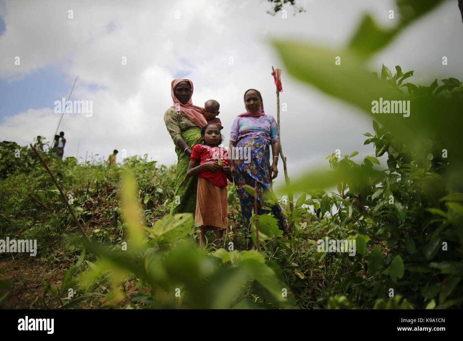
farther object (the orange skirt | the pink headscarf at 189,106): pink headscarf
depth of the girl in red top (feet): 11
depth to the woman in green sari (feet): 12
